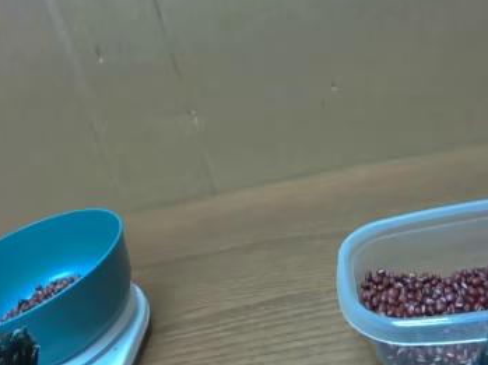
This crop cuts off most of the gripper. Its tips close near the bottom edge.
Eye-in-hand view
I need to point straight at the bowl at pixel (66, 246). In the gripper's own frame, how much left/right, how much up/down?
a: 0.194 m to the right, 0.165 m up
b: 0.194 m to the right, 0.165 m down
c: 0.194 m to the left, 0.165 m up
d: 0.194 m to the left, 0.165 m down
d
